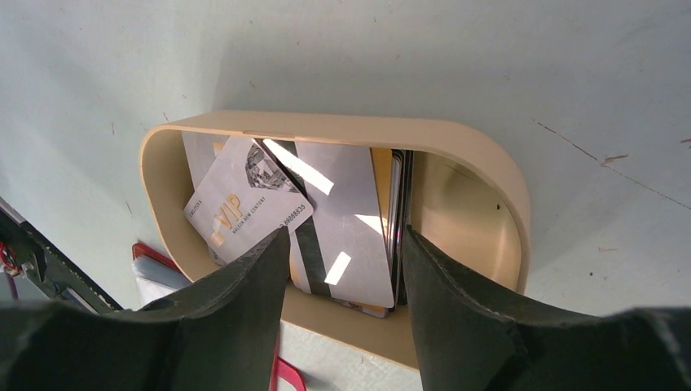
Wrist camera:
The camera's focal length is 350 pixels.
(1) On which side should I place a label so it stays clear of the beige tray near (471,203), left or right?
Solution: left
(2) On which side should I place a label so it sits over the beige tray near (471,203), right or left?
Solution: right
